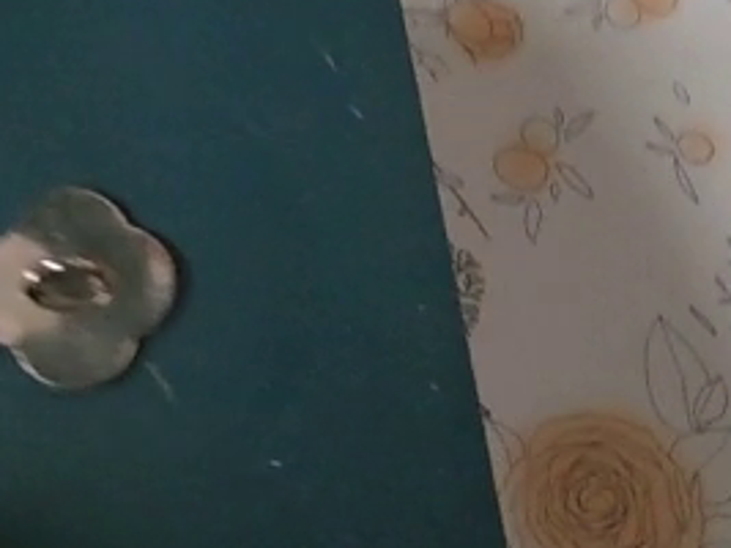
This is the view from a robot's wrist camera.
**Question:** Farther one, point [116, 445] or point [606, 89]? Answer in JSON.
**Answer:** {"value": "point [606, 89]"}

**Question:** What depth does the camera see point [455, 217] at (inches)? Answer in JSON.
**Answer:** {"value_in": 10.2}

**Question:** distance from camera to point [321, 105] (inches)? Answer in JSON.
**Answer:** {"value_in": 5.0}

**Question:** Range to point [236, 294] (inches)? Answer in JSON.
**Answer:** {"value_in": 4.7}

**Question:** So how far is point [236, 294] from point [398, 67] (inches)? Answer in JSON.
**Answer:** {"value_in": 1.4}

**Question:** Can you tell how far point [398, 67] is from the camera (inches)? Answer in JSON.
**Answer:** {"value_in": 5.1}

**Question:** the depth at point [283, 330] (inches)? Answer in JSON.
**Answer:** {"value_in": 4.7}

